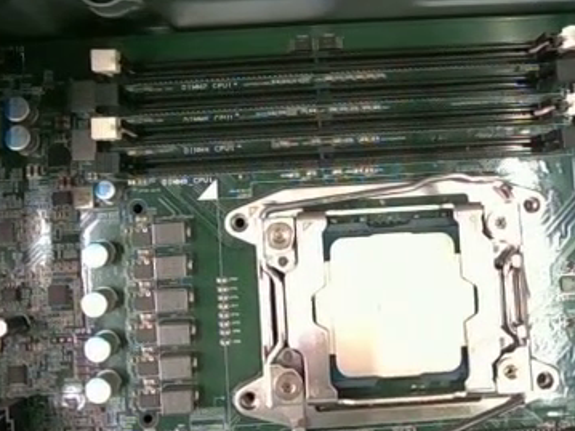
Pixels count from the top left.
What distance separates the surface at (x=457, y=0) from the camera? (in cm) roughly 19.6cm
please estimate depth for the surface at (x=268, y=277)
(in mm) roughly 198mm
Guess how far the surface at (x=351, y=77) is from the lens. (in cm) roughly 20.2cm
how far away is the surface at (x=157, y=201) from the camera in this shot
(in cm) roughly 20.3cm
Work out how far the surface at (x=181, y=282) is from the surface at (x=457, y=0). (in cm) roughly 12.4cm
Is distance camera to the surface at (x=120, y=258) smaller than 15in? yes
